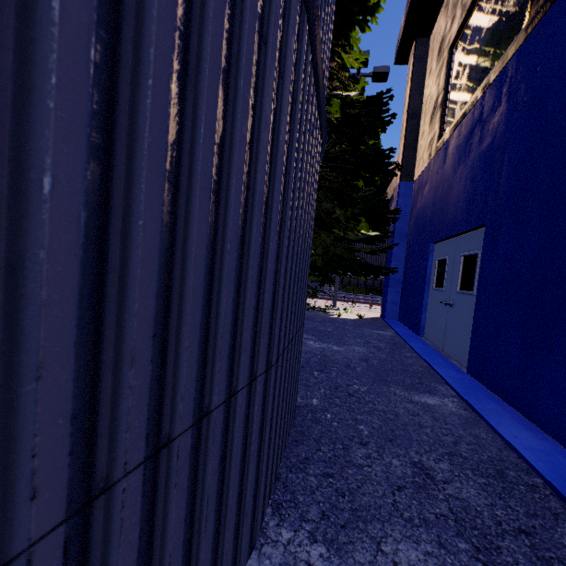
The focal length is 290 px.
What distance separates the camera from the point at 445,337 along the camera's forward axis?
20.7 feet

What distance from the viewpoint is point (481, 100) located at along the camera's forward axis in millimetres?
5535

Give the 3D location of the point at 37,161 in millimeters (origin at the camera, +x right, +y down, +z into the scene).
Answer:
(-365, -179, 442)

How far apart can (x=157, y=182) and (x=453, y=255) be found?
273 inches

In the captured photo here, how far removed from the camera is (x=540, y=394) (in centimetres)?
315

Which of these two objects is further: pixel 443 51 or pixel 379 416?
pixel 443 51

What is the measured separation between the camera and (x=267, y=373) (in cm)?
146

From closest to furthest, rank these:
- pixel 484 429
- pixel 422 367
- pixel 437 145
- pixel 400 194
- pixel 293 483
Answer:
pixel 293 483, pixel 484 429, pixel 422 367, pixel 437 145, pixel 400 194

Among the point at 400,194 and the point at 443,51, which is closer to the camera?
the point at 443,51

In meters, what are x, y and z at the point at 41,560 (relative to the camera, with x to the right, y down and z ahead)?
(-0.41, 0.48, 0.50)

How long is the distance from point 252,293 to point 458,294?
5926 mm

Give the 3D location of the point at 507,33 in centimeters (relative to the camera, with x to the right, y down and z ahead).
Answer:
(382, -424, 509)

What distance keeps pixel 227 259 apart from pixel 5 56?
652 millimetres

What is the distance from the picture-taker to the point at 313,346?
6.00 metres

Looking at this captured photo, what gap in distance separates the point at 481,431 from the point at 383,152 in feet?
22.2

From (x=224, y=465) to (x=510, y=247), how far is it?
4.59 m

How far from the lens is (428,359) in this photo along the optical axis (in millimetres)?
5566

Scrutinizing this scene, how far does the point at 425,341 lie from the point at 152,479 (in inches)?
304

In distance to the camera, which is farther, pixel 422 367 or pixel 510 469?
pixel 422 367

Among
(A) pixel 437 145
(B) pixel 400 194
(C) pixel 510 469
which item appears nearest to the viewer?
(C) pixel 510 469

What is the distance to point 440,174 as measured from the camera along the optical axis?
7.59m

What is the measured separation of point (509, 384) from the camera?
3.72 m

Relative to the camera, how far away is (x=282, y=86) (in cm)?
127
